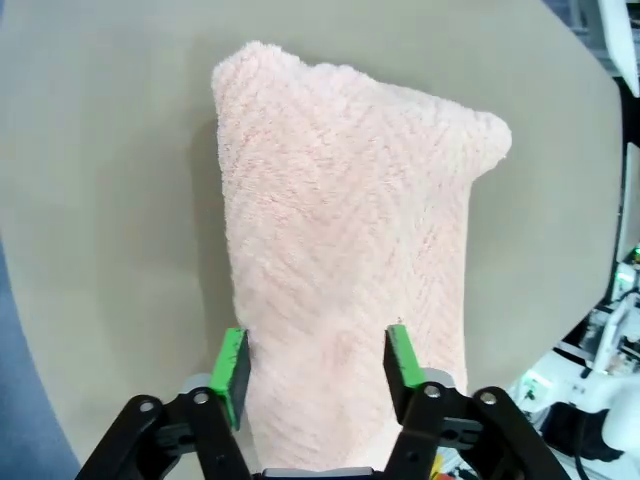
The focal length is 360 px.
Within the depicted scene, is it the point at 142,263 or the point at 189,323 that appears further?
the point at 189,323

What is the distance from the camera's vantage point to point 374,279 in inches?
7.55

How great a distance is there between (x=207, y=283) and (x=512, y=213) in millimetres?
346

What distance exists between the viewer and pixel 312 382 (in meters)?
0.182

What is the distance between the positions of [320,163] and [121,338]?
150mm

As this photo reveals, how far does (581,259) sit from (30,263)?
0.804 meters

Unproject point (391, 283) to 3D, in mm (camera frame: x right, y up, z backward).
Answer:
(40, -21, -200)

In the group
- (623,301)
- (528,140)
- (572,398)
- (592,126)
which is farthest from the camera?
(623,301)

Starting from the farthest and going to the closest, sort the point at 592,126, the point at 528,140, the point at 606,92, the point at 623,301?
the point at 623,301 → the point at 606,92 → the point at 592,126 → the point at 528,140

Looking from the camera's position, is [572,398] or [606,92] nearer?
[606,92]

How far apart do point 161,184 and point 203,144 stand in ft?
0.106

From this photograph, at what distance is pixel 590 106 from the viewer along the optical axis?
0.516 metres

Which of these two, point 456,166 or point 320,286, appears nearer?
point 320,286

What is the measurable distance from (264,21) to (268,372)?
0.658 ft

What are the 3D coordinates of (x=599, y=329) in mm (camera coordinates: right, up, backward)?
(1751, -523, -1747)

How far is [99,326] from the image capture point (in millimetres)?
178

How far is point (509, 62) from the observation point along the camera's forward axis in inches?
13.20

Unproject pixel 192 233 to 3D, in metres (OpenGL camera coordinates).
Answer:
(-0.072, 0.007, -0.199)

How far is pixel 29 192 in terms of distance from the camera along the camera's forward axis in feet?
0.472

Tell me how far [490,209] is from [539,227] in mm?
147

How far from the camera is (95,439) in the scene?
18.4cm

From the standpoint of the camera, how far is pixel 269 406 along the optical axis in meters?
0.176

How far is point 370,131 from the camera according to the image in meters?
0.174
